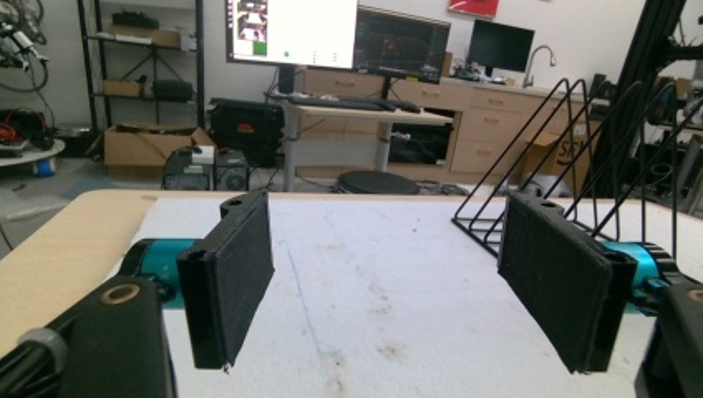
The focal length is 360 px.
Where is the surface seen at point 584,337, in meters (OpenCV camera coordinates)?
(0.048, 0.028, 0.073)

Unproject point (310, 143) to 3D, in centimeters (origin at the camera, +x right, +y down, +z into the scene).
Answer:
(-23.1, -31.2, 202.9)

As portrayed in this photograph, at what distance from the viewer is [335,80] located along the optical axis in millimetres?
2647

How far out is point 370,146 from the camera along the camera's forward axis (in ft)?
7.268

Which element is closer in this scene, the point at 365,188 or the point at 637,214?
the point at 637,214

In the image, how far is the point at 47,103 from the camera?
8.690 feet

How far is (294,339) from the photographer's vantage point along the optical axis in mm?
220

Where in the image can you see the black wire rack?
(572, 141)

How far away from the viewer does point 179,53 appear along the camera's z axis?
287.0cm

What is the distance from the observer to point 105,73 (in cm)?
279.8

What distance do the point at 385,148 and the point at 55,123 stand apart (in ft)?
8.233

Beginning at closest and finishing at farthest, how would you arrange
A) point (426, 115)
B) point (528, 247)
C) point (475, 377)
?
point (528, 247) < point (475, 377) < point (426, 115)

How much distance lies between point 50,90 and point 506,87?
359.8 centimetres

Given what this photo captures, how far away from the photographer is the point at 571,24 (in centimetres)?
348.9

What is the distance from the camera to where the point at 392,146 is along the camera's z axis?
2.966m

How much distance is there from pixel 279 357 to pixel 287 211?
0.745ft

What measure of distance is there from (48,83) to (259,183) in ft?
5.694
